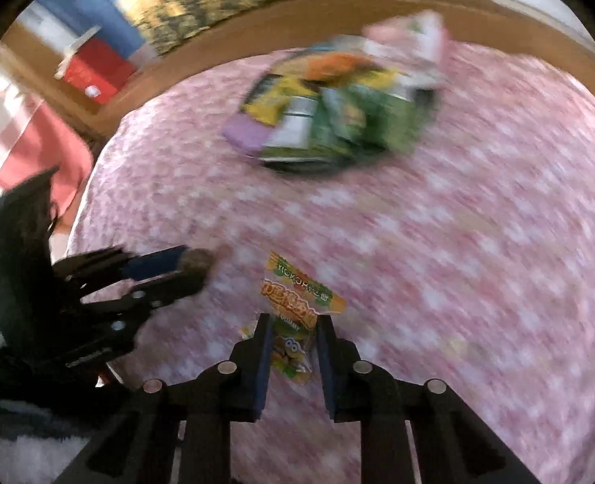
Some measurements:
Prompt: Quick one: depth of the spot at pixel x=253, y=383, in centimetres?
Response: Approximately 7.1 centimetres.

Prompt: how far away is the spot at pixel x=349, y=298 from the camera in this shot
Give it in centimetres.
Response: Approximately 12.6 centimetres.

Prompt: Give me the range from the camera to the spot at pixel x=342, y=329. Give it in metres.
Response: Approximately 0.122 metres.

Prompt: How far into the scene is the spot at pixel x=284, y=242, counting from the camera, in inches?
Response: Approximately 6.0 inches.

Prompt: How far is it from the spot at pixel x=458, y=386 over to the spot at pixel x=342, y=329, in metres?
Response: Approximately 0.071 metres.

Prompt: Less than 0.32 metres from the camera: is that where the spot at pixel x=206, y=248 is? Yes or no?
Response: Yes.

